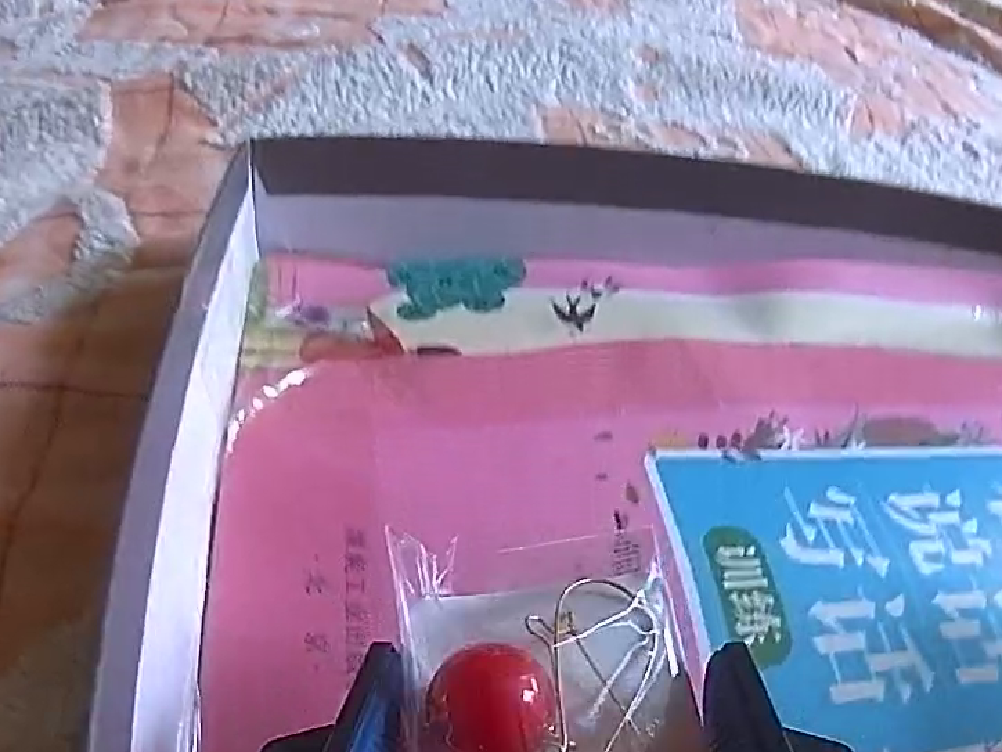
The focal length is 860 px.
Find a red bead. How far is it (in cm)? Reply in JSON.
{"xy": [487, 697], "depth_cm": 11.5}
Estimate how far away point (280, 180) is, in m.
0.204
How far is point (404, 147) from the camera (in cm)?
20.6
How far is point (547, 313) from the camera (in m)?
0.220
